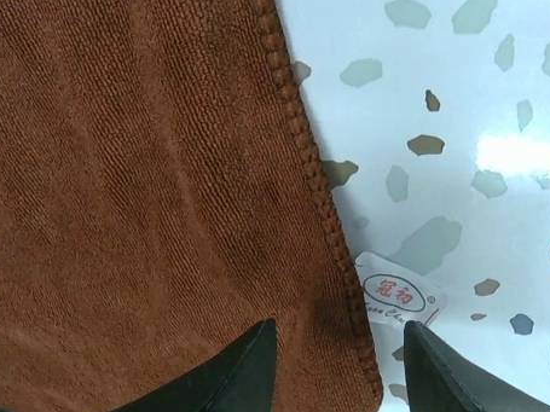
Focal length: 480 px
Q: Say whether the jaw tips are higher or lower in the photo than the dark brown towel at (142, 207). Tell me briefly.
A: The jaw tips are lower in the photo.
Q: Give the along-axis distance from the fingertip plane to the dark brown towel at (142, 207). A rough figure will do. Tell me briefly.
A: The axial distance from the jaws to the dark brown towel at (142, 207) is 0.04 metres.
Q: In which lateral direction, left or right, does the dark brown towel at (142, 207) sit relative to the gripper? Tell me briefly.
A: To line up with the dark brown towel at (142, 207), the gripper must shift left.
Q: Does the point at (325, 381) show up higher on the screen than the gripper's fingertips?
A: No.
